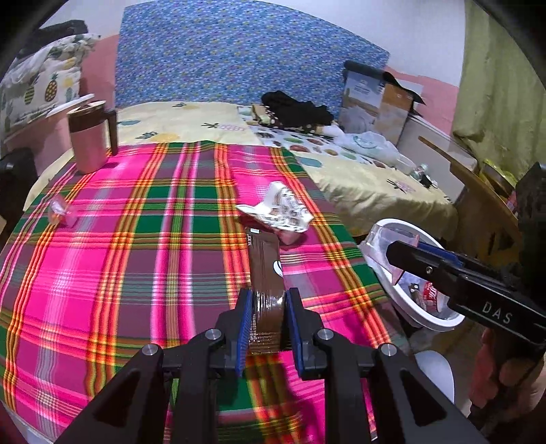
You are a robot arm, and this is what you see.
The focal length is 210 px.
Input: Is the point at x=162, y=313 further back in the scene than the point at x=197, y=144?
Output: Nope
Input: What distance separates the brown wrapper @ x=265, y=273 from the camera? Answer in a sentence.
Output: Its depth is about 13.1 centimetres.
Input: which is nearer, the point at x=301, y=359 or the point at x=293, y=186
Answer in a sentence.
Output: The point at x=301, y=359 is in front.
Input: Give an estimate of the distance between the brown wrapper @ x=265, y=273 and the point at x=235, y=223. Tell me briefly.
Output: roughly 15.1 centimetres
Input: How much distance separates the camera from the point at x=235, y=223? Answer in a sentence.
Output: I'd estimate 26.9 centimetres.
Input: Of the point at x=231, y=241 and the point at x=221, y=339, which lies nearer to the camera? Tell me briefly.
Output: Going with the point at x=221, y=339.
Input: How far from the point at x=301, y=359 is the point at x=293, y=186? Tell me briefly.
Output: roughly 33.7 centimetres
